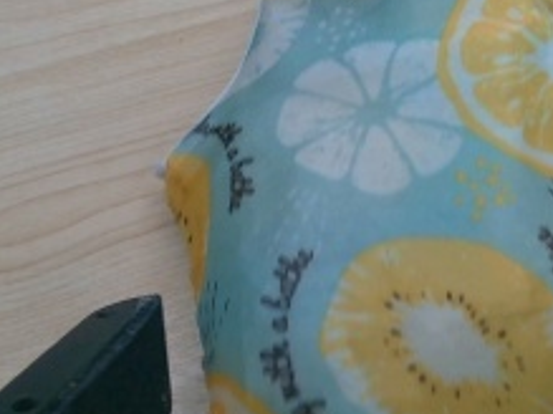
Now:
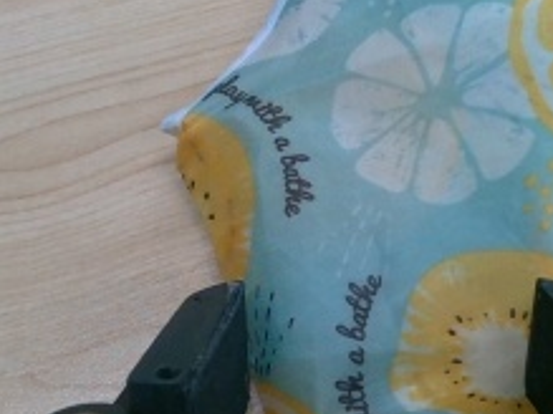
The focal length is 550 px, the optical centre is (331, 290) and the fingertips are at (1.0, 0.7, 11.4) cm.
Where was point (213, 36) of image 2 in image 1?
[177, 118]
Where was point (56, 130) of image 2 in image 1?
[33, 208]
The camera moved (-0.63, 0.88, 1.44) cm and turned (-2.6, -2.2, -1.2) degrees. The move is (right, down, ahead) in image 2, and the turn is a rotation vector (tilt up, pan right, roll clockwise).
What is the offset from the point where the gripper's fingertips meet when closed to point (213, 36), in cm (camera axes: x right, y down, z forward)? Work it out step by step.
Same point in image 1: (177, 118)
Lens distortion: small
With the camera's turn undone = (177, 118) rotated by (2.6, 2.2, 1.2) degrees = (201, 89)
Shift in y = 89 - 36 = 53 px
Pixels from centre = 89 - 290 = -201 px
Depth = (focal length × move down - pixels from centre × move ahead) / shift = (550 × 0.88 - (-201) × 1.44) / 53 = (484 - (-289.44)) / 53 = 773.44 / 53 = 14.6 cm
Right of the camera = (x - centre x) × depth / focal length = (213 - 331) × 14.6 / 550 = -3.1 cm
Down from the camera = (y - centre y) × depth / focal length = (36 - 290) × 14.6 / 550 = -6.7 cm
From the fingertips = (right, down, depth) - fingertips = (-3.1, -6.7, 14.6) - (1.0, 0.7, 11.4) = (-4.1, -7.4, 3.2) cm
Between the fingers? no
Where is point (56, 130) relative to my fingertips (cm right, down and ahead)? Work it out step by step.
Same point in image 1: (33, 208)
Lens distortion: small
With the camera's turn undone = (33, 208) rotated by (2.6, 2.2, 1.2) degrees = (60, 178)
Shift in y = 178 - 130 = 48 px
Pixels from centre = 178 - 290 = -112 px
Depth = (focal length × move down - pixels from centre × move ahead) / shift = (550 × 0.88 - (-112) × 1.44) / 48 = (484 - (-161.28)) / 48 = 645.28 / 48 = 13.4 cm
Right of the camera = (x - centre x) × depth / focal length = (56 - 331) × 13.4 / 550 = -6.7 cm
Down from the camera = (y - centre y) × depth / focal length = (130 - 290) × 13.4 / 550 = -3.9 cm
From the fingertips = (right, down, depth) - fingertips = (-6.7, -3.9, 13.4) - (1.0, 0.7, 11.4) = (-7.7, -4.6, 2.0) cm
Between the fingers? no
